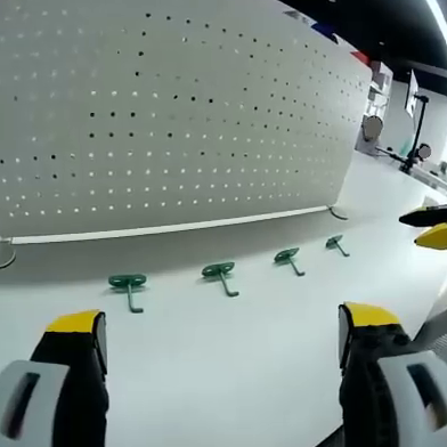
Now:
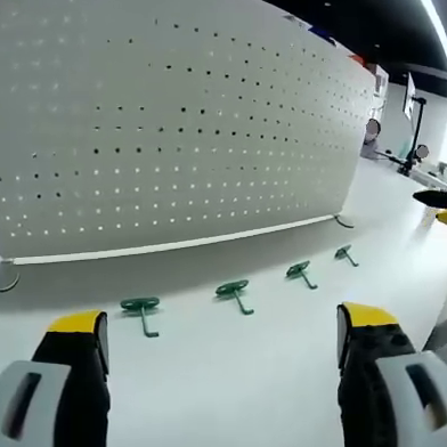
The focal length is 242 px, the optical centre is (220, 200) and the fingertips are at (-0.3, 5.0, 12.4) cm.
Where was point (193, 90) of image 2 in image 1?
[189, 80]
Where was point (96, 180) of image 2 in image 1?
[90, 163]
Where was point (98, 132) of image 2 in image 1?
[94, 118]
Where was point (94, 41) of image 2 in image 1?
[95, 33]
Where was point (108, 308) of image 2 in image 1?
[99, 287]
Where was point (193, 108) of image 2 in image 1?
[188, 97]
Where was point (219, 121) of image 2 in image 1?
[214, 110]
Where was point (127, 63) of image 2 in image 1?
[126, 53]
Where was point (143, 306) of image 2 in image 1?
[130, 283]
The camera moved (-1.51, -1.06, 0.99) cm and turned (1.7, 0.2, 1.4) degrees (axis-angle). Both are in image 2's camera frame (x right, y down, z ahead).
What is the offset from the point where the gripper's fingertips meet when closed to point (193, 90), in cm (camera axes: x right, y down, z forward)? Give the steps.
Match in image 1: (189, 80)
Lens distortion: too large to triangulate
Depth by eye ≈ 27.3 cm
Right of the camera ≈ -3.3 cm
Down from the camera ≈ -13.4 cm
From the fingertips = (right, down, depth) - fingertips = (-3.3, -13.4, 27.3) - (-0.3, 5.0, 12.4) = (-3.0, -18.4, 14.9) cm
Would closing now pinch that exact spot? no
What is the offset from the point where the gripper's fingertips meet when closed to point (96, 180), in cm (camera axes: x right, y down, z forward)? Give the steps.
Match in image 1: (90, 163)
Lens distortion: too large to triangulate
Depth by eye ≈ 26.4 cm
Right of the camera ≈ -15.0 cm
Down from the camera ≈ -2.4 cm
From the fingertips = (right, down, depth) - fingertips = (-15.0, -2.4, 26.4) - (-0.3, 5.0, 12.4) = (-14.7, -7.4, 14.0) cm
Would closing now pinch that exact spot? no
